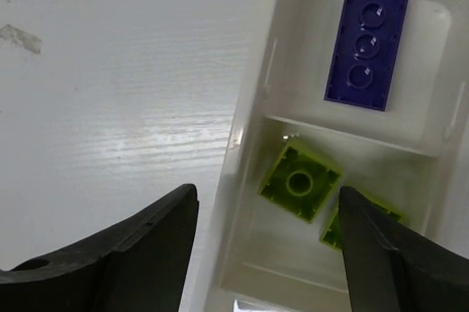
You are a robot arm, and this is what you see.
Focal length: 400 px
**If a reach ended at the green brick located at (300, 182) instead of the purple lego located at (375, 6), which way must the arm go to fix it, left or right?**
Right.

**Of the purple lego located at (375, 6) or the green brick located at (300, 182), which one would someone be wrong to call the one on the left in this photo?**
The purple lego.

